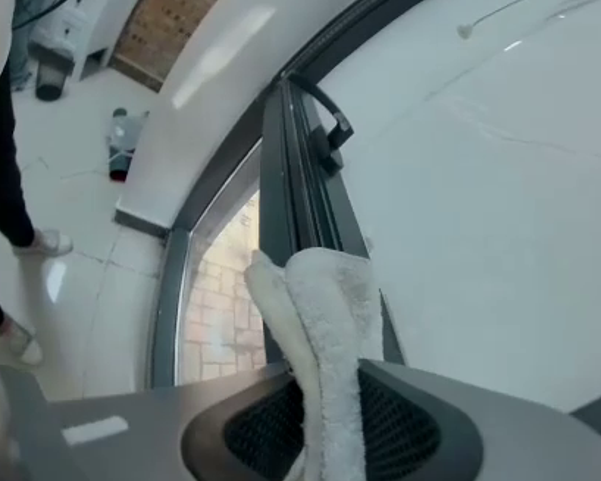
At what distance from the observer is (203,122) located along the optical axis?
657 mm

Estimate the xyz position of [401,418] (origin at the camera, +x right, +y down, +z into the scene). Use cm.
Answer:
(3.5, 6.6, 6.1)

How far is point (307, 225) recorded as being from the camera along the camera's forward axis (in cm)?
22.4

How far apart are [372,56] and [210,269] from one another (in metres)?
1.147

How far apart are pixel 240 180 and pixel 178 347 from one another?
24.56 inches

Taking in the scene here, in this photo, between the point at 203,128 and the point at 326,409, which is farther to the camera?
the point at 203,128

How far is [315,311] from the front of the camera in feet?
0.324

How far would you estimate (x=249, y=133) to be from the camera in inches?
26.78

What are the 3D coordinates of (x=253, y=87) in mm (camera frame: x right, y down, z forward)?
(-150, -446, 592)

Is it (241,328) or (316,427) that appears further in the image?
(241,328)

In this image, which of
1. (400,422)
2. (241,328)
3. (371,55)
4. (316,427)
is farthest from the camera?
(241,328)

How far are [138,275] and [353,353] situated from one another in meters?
1.038

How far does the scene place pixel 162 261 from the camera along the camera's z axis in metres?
0.912

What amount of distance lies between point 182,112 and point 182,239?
518mm

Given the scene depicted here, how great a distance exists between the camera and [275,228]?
0.270 m

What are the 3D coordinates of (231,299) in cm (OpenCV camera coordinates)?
(-37.8, 31.1, 117.5)

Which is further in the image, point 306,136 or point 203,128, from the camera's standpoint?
point 203,128

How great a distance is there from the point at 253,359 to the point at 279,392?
1.153 meters

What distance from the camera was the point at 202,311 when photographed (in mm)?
1035

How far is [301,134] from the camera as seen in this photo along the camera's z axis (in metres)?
0.330

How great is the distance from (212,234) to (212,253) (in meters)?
0.254

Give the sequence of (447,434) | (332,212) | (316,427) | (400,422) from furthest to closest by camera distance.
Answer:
1. (332,212)
2. (316,427)
3. (400,422)
4. (447,434)

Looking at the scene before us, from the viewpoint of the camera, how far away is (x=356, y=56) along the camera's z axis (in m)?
0.448
